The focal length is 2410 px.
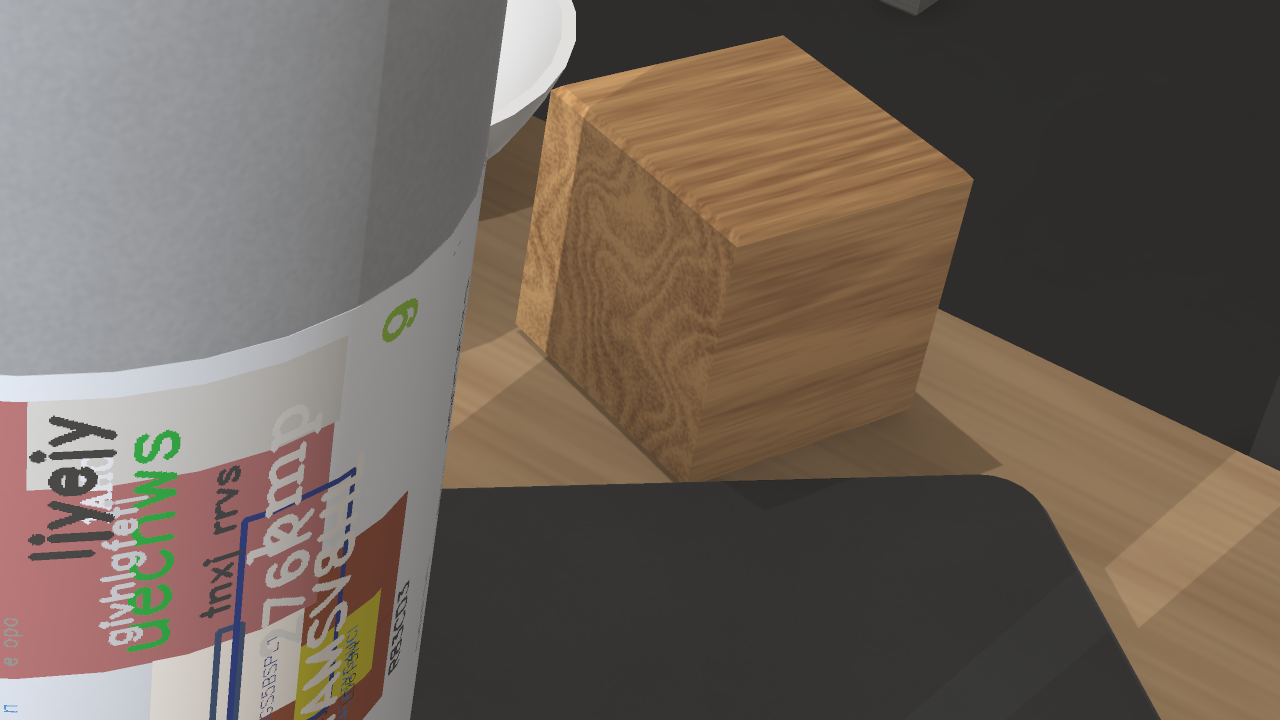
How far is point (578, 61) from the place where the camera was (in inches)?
97.03

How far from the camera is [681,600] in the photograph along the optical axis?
409 mm

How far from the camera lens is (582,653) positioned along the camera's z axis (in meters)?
0.39

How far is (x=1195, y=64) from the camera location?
267.6 cm

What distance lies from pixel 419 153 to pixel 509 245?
29.7 centimetres

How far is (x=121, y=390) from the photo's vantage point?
198 mm

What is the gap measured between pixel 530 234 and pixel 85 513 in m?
0.27

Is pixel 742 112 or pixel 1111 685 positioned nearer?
pixel 1111 685

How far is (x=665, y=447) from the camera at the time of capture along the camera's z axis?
44.7cm

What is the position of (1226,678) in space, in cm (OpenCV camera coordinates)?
(10.4, 5.6, 42.7)

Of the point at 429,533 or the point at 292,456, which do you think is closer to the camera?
the point at 292,456

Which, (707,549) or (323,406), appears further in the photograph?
(707,549)

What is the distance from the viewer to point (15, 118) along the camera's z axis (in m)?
0.18

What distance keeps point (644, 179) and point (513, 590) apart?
0.258 feet

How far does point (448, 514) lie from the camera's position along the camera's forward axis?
1.370 feet

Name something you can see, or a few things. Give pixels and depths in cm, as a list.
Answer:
- cube [737,253]: 41.5 cm

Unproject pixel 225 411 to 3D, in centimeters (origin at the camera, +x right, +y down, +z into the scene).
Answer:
(-3.5, 0.4, 20.5)

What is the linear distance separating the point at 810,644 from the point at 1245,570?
98mm
